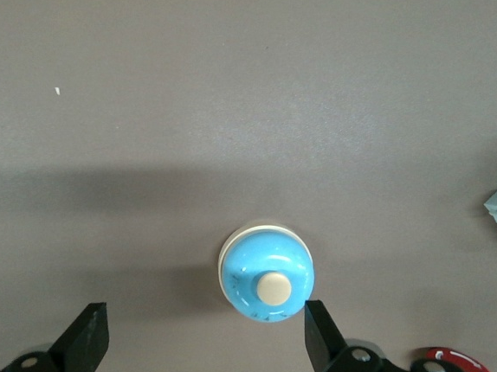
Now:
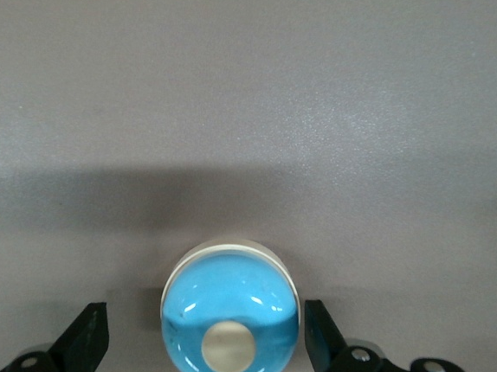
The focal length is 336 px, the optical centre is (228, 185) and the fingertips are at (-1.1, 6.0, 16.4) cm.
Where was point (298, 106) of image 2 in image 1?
[304, 125]
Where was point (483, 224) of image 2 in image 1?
[432, 213]
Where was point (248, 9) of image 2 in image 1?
[278, 61]
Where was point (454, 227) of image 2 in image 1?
[414, 214]
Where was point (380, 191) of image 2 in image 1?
[366, 190]
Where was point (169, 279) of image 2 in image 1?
[224, 252]
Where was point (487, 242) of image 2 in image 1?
[435, 224]
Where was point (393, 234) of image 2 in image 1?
[374, 219]
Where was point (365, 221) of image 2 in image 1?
[356, 210]
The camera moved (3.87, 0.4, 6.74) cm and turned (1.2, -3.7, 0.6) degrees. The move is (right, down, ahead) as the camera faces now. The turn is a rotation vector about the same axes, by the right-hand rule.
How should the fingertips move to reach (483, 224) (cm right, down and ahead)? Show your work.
Match in image 1: (432, 213)
Lens distortion: small
Corrected for the turn = (432, 213) rotated by (-1.2, 3.7, -0.6) degrees = (464, 219)
Parallax in x = 464 - 483 = -19 px
Pixels from centre = 464 - 228 = 236 px
Depth = (focal length * move right - pixels from centre * move ahead) / parallax = (336 * 3.87 - 236 * 6.74) / (-19) = (1300.32 - 1590.64) / (-19) = -290.32 / (-19) = 15.3 cm
Right of the camera: about 11.8 cm
Down from the camera: about 1.8 cm
From the fingertips = (right, down, depth) - fingertips = (11.8, 1.8, 15.3) - (-1.1, 6.0, 16.4) = (12.9, -4.2, -1.1) cm
Between the fingers? no
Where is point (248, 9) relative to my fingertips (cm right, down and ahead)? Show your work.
Match in image 1: (278, 61)
Lens distortion: small
Corrected for the turn = (278, 61) rotated by (-1.2, 3.7, -0.6) degrees = (299, 67)
Parallax in y = 67 - 9 = 58 px
Pixels from centre = 67 - 185 = -118 px
Depth = (focal length * move down - pixels from centre * move ahead) / parallax = (336 * 0.4 - (-118) * 6.74) / 58 = (134.4 - (-795.32)) / 58 = 929.72 / 58 = 16.0 cm
Right of the camera = (x - centre x) * depth / focal length = (248 - 228) * 16.0 / 336 = 1.0 cm
Down from the camera = (y - centre y) * depth / focal length = (9 - 185) * 16.0 / 336 = -8.4 cm
From the fingertips = (right, down, depth) - fingertips = (1.0, -8.4, 16.0) - (-1.1, 6.0, 16.4) = (2.1, -14.4, -0.4) cm
Between the fingers? no
